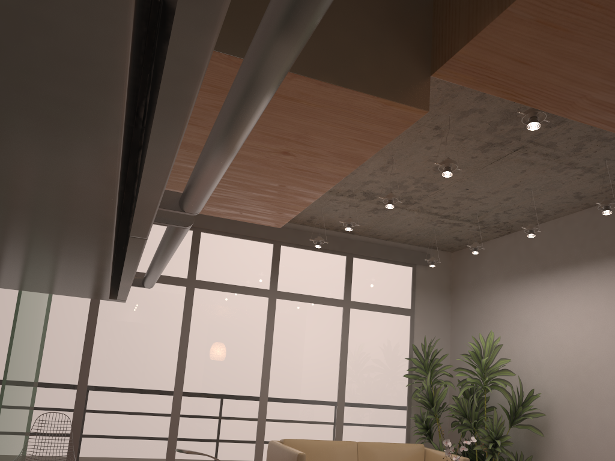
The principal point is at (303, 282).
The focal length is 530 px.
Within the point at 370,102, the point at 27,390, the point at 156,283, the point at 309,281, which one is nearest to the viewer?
the point at 370,102

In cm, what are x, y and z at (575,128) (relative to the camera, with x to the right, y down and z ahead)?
(202, -114, 394)

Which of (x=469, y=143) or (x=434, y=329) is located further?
(x=434, y=329)

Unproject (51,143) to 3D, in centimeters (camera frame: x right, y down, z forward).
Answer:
(-16, -9, 33)

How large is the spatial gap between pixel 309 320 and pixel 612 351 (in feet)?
10.9

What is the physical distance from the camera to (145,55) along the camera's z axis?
1158 millimetres

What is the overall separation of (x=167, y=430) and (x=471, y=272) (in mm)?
4395

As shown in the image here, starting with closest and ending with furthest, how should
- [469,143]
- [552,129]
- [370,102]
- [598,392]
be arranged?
[370,102], [552,129], [469,143], [598,392]

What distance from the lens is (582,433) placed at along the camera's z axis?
522 centimetres

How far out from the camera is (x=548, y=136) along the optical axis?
4.09 m

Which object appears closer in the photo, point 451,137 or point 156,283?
point 451,137

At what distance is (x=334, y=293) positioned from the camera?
22.7ft

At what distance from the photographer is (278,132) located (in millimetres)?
2673

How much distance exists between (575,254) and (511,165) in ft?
5.20

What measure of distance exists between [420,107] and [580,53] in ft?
2.15

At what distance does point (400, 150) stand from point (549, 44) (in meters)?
2.42

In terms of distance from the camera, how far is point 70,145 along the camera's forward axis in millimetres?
330

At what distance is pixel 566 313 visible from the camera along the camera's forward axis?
561 cm

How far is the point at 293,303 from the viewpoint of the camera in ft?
22.0

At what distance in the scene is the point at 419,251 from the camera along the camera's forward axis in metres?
7.49

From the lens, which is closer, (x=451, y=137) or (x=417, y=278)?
(x=451, y=137)

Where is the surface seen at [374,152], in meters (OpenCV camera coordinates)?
(0.38, -0.69, 2.82)

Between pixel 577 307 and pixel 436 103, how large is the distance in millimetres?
2992
